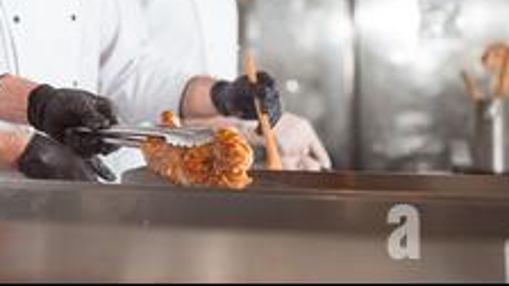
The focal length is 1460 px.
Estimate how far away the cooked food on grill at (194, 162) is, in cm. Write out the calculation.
Endpoints: (141, 148), (254, 158)
Physical size ≈ 11.9 cm
Apparent size = √((254 - 141)² + (158 - 148)²) = 113 px
Depth = focal length · physical size / apparent size = 1460 · 11.9 / 113 = 153.8 cm
